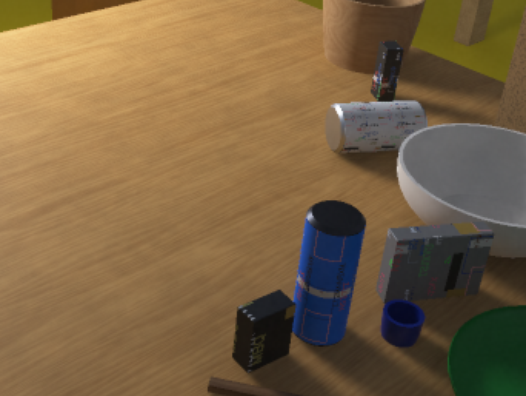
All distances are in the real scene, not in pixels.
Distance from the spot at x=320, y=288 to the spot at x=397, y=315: 11 centimeters
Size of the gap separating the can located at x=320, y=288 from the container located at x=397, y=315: 3 centimeters
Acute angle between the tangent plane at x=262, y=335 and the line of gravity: 0°
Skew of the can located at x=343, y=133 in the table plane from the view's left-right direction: 15°
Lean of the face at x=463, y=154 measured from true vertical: 32°
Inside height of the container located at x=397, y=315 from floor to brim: 2 centimeters
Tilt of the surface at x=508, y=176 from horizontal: 44°
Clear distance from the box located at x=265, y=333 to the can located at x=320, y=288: 2 centimeters
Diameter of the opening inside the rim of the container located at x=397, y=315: 3 centimeters
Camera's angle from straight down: 57°
